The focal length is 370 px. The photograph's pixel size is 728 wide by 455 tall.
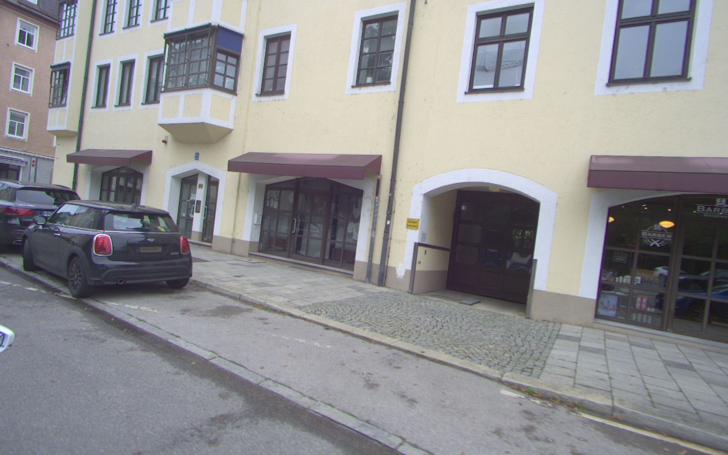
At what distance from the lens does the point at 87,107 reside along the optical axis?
17.1 meters

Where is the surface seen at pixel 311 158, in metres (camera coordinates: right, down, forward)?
(-1.51, -2.13, 10.46)

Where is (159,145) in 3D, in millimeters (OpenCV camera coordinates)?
(-7927, -3432, 14377)

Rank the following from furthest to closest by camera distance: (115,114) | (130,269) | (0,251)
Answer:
(115,114)
(0,251)
(130,269)

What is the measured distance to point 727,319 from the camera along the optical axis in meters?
10.1

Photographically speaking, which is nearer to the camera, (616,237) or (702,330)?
(702,330)

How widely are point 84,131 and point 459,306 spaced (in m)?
18.4

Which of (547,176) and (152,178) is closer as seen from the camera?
(547,176)

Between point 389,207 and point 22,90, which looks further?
point 22,90

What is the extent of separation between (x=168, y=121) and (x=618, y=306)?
14074 millimetres

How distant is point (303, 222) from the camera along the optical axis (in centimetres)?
1404

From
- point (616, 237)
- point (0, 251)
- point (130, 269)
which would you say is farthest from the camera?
point (616, 237)

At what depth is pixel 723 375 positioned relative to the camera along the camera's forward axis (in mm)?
5067

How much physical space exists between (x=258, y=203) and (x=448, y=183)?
632 cm

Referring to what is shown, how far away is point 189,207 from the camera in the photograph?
14084 millimetres

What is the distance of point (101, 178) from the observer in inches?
671

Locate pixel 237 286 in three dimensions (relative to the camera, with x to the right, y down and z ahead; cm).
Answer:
(-251, 92, 732)

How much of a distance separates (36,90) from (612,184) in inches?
1554

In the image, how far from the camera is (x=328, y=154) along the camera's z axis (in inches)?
416

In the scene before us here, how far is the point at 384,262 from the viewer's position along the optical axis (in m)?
9.40

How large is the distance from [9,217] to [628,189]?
12.4m

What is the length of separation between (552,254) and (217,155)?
10648mm

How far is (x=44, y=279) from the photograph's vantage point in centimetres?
658
